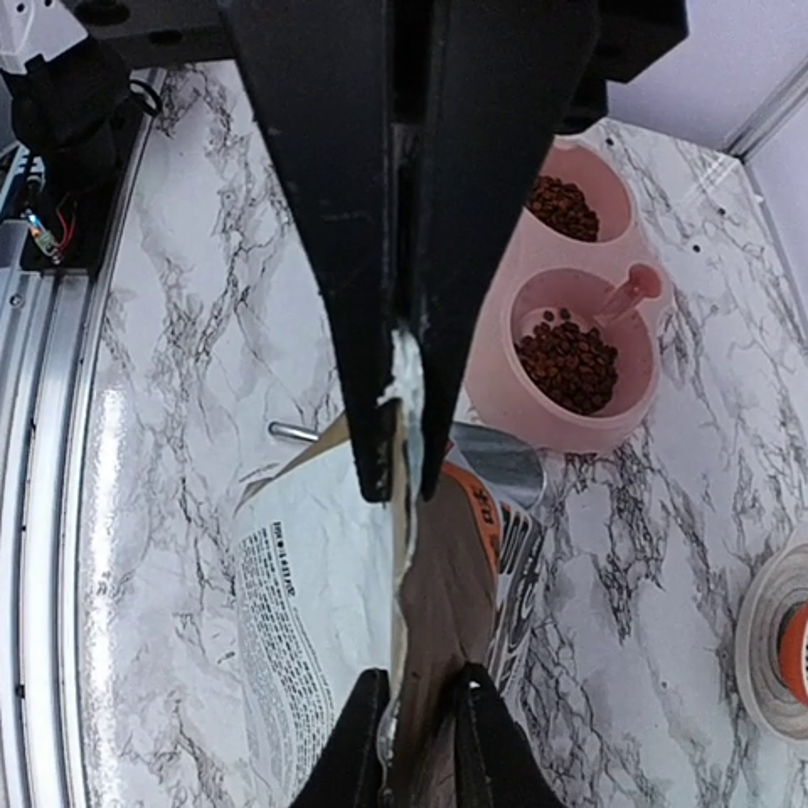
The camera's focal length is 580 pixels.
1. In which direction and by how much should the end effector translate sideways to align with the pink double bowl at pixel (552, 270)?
10.6 centimeters to the right
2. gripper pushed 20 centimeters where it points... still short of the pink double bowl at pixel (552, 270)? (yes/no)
Yes
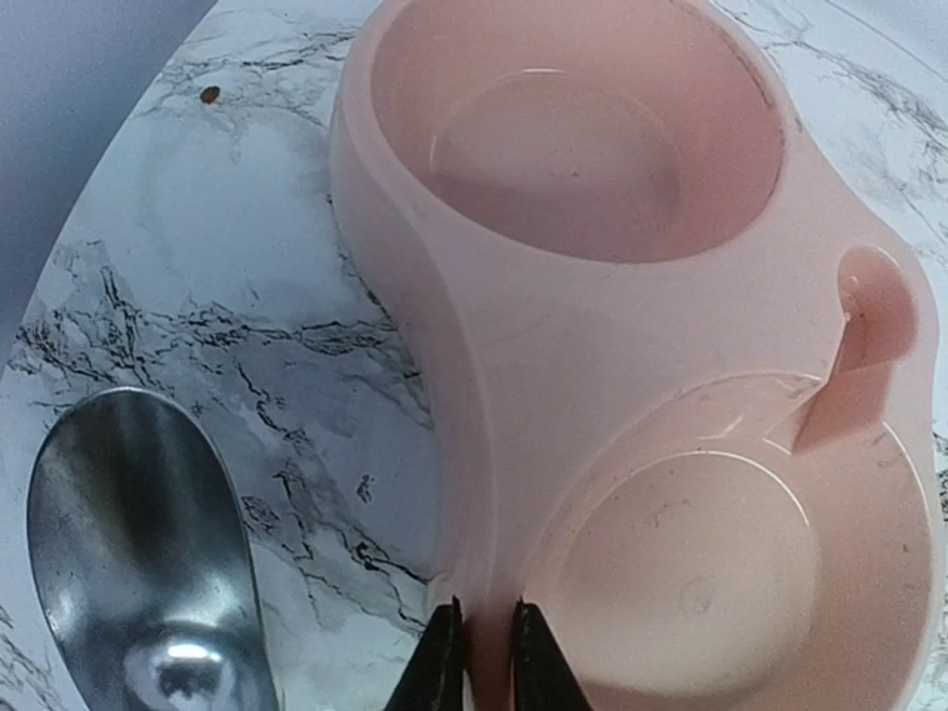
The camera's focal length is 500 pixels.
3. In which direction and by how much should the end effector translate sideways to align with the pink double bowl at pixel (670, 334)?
3.9 centimeters to the right
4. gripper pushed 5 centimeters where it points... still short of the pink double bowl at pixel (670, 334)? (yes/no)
No
